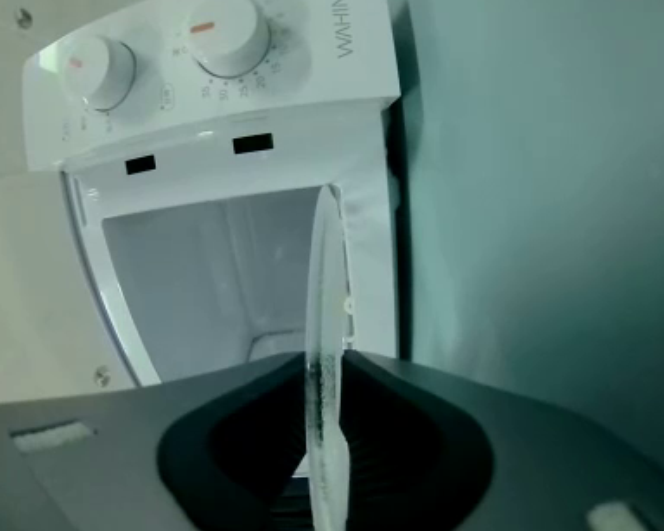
The picture puts the spot at (178, 332) at a depth of 25 cm.
From the lens, the spot at (312, 33) is about 10 cm away.
Measured from the camera, the spot at (134, 265) is 19 cm away.
